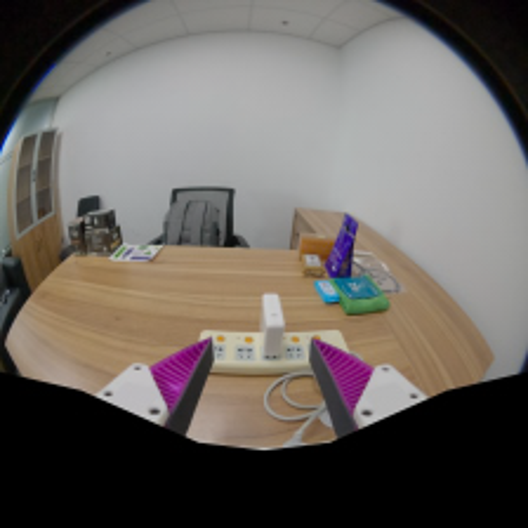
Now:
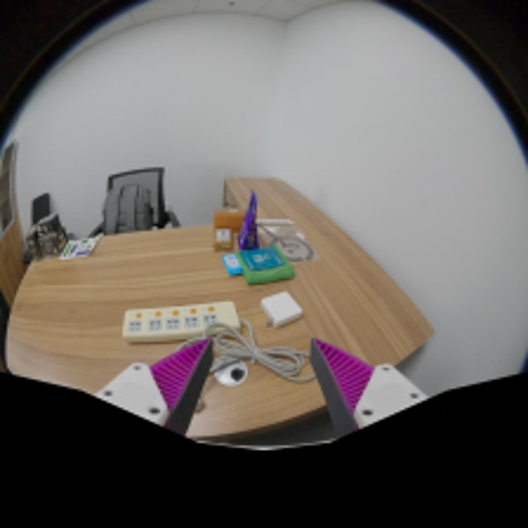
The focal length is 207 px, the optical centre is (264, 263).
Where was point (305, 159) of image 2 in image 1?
[376, 192]
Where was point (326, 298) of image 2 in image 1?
[419, 330]
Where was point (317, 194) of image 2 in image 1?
[390, 229]
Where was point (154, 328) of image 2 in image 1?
[244, 357]
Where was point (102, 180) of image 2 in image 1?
[164, 194]
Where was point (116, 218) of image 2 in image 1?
[180, 232]
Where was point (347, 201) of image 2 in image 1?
[422, 235]
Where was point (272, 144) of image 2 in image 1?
[339, 178]
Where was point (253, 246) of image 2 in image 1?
[345, 274]
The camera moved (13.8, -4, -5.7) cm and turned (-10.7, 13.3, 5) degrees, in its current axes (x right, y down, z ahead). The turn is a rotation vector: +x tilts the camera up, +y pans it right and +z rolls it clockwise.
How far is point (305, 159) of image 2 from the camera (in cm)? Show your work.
Same point in image 1: (376, 192)
Lens distortion: too large to triangulate
Depth by eye: about 120.7 cm
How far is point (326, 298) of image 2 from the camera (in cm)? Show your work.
Same point in image 1: (419, 330)
Lens distortion: too large to triangulate
Depth by eye: about 57.3 cm
